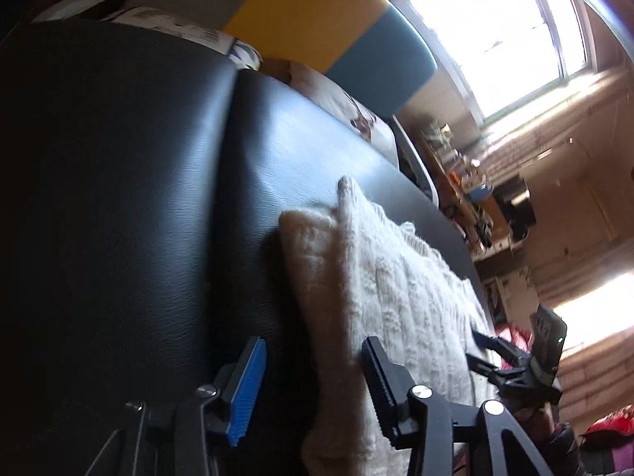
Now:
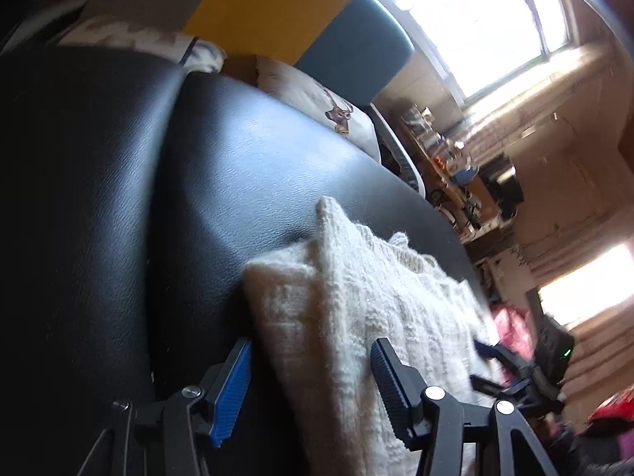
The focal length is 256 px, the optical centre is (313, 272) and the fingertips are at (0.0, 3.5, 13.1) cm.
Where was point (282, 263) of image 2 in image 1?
[311, 212]
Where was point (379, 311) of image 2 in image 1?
[387, 260]
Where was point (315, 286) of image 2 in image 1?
[336, 232]
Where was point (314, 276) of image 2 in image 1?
[335, 227]
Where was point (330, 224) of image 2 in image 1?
[350, 194]
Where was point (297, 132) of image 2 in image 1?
[330, 131]
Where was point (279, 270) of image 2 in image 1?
[309, 216]
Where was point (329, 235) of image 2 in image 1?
[348, 201]
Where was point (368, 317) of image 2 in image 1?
[377, 261]
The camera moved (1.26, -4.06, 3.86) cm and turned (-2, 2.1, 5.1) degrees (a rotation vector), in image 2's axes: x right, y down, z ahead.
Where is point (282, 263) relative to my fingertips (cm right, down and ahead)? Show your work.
Same point in image 1: (311, 212)
Lens distortion: small
Corrected for the turn = (311, 212) rotated by (2, -2.1, -5.1) degrees = (296, 203)
Disparity in y = 203 - 263 = -60 px
Pixels from centre = 203 - 272 = -69 px
Depth = (focal length × move down - pixels from centre × move ahead) / disparity = (256 × (-4.06) - (-69) × 3.86) / (-60) = (-1039.36 - (-266.34)) / (-60) = -773.02 / (-60) = 12.9 cm
Right of the camera = (x - centre x) × depth / focal length = (282 - 313) × 12.9 / 256 = -1.6 cm
Down from the camera = (y - centre y) × depth / focal length = (263 - 272) × 12.9 / 256 = -0.5 cm
From the fingertips = (right, down, depth) - fingertips = (-1.6, -0.5, 12.9) - (0.0, 3.5, 13.1) = (-1.6, -4.0, -0.2) cm
If I closed now, would that point be between the fingertips? no
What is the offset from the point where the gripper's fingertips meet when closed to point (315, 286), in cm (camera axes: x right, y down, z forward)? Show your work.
Same point in image 1: (336, 232)
Lens distortion: small
Corrected for the turn = (336, 232) rotated by (2, -2.1, -5.1) degrees = (323, 221)
Disparity in y = 221 - 286 = -65 px
Pixels from centre = 221 - 272 = -51 px
Depth = (focal length × move down - pixels from centre × move ahead) / disparity = (256 × (-4.06) - (-51) × 3.86) / (-65) = (-1039.36 - (-196.86)) / (-65) = -842.5 / (-65) = 13.0 cm
Right of the camera = (x - centre x) × depth / focal length = (315 - 313) × 13.0 / 256 = 0.1 cm
Down from the camera = (y - centre y) × depth / focal length = (286 - 272) × 13.0 / 256 = 0.7 cm
From the fingertips = (right, down, depth) - fingertips = (0.1, 0.7, 13.0) - (0.0, 3.5, 13.1) = (0.1, -2.8, -0.1) cm
If I closed now, would that point be between the fingertips? no
